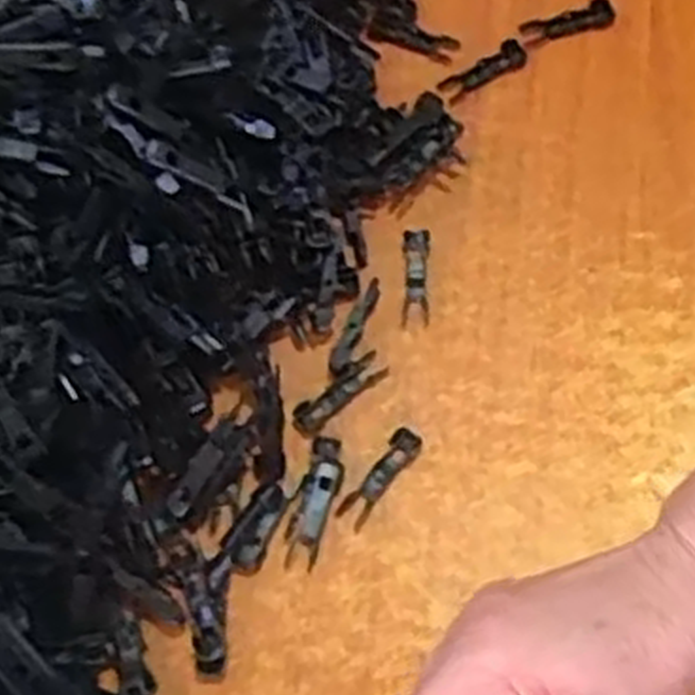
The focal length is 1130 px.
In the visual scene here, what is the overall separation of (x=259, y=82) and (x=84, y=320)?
0.158 m

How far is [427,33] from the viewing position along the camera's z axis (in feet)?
2.199

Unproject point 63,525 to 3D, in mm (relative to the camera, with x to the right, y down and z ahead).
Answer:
(-130, 82, 518)

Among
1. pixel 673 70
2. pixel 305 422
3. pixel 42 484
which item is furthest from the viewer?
pixel 673 70

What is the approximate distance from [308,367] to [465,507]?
10.9 cm

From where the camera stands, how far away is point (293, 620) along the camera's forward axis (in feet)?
1.766

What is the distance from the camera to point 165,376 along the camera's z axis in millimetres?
559

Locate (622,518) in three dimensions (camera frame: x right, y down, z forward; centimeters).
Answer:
(13.4, 8.3, 54.5)

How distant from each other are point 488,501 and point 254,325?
5.86 inches

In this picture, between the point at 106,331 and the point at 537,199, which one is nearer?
the point at 106,331

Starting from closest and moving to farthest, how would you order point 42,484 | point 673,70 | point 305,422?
point 42,484 → point 305,422 → point 673,70

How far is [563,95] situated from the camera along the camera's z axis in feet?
2.142

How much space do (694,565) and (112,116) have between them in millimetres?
344

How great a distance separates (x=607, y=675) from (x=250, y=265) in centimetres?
30.7

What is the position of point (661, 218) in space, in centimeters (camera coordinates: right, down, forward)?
(17.0, -7.0, 61.2)

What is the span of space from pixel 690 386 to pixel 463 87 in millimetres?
215

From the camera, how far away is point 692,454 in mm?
557

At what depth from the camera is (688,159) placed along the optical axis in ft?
2.069

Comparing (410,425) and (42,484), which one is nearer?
(42,484)

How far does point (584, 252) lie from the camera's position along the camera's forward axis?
1.993 feet

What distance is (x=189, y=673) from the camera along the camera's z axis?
529 millimetres

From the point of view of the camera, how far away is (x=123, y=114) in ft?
1.809

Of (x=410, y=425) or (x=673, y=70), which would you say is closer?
(x=410, y=425)
